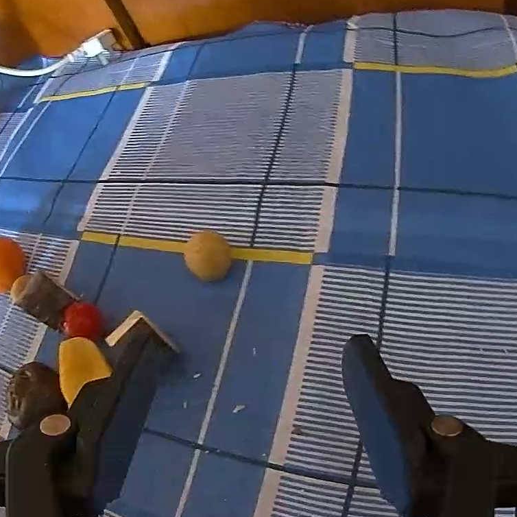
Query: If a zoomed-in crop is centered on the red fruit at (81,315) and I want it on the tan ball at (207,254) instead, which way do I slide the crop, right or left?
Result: right
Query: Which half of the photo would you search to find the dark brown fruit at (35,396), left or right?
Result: left
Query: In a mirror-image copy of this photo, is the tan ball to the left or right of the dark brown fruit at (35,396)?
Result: left
